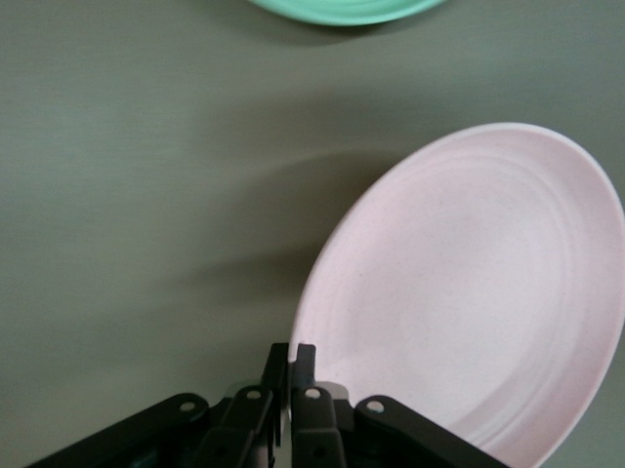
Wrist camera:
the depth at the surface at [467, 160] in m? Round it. 0.18
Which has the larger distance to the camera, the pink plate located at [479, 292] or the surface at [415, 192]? pink plate located at [479, 292]
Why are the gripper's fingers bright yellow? They aren't yellow; they're black.
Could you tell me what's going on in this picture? A black gripper is pinching the rim of a round, pale pink plate, which looks tilted above a plain grey surface. Soft shadows fall to the left of it, and part of a green rounded object shows at the top edge.
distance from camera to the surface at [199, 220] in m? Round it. 0.22
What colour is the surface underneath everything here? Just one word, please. Grey
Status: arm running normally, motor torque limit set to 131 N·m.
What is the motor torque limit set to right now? The motor torque limit is set to 131 N·m.
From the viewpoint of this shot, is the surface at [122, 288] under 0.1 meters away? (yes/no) no
